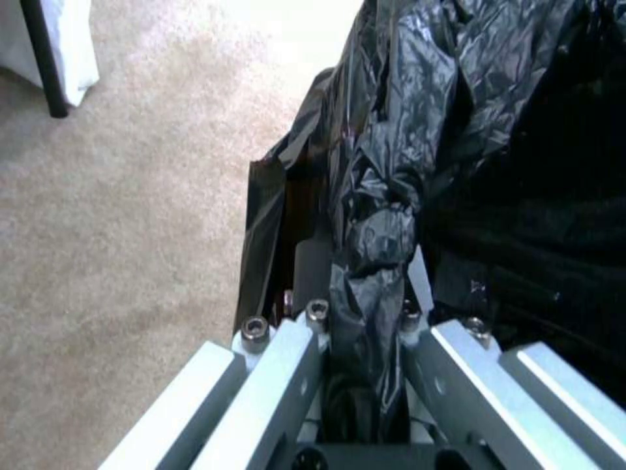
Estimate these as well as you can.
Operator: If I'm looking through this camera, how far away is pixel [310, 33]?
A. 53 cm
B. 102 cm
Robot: B. 102 cm
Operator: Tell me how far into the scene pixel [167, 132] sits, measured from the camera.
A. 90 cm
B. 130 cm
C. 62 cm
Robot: C. 62 cm
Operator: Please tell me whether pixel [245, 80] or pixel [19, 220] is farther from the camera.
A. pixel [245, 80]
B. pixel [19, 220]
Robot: A. pixel [245, 80]
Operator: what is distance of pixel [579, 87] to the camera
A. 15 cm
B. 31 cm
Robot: A. 15 cm
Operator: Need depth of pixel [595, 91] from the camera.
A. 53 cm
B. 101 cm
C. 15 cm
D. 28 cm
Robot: C. 15 cm
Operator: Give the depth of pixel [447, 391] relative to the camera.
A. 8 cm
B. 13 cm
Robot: A. 8 cm
